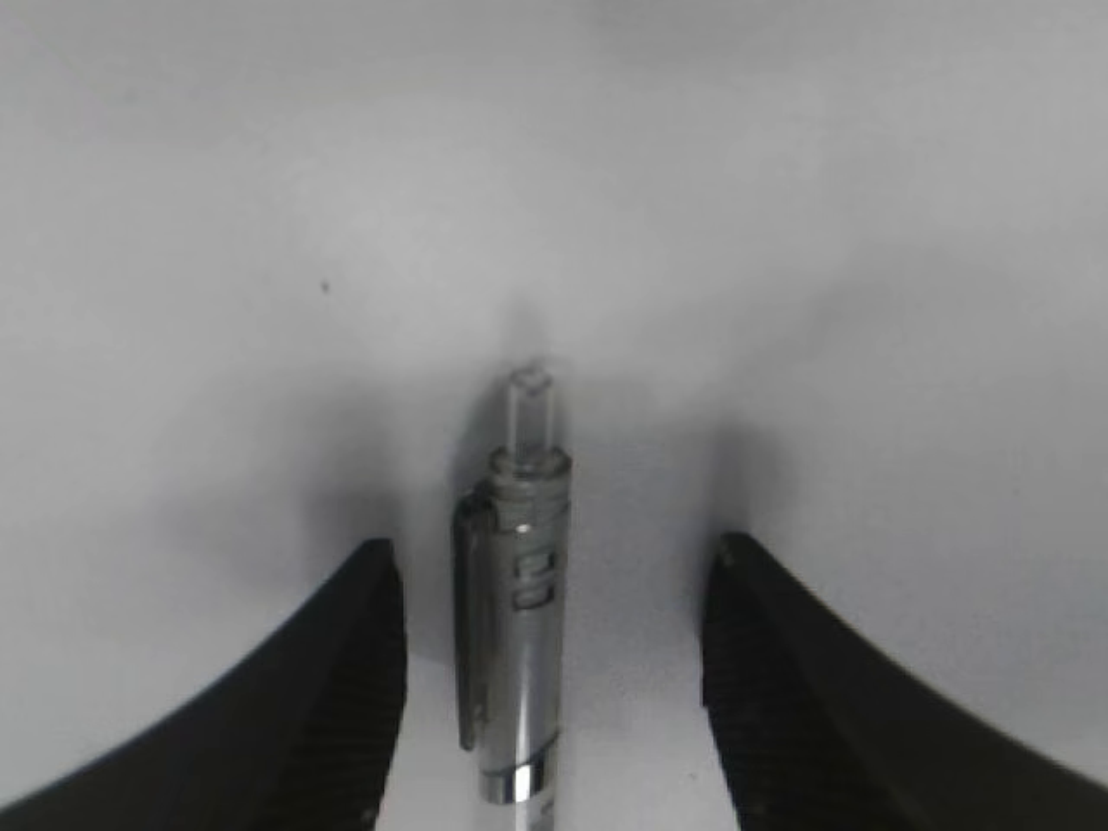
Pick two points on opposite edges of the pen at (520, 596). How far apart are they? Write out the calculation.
Physical size ≈ 1.5 cm
Edges: (454, 593), (563, 599)
Size in pixels = √((563 - 454)² + (599 - 593)²) = 109 px
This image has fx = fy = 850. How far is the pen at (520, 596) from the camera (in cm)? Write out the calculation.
Distance from the camera = focal length · physical size / size in pixels = 850 · 1.5 / 109 = 11.7 cm
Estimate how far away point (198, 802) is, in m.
0.062
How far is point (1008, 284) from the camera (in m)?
0.104
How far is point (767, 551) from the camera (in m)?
0.109
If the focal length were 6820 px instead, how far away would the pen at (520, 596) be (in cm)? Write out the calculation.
Distance from the camera = focal length · physical size / size in pixels = 6820 · 1.5 / 109 = 93.9 cm
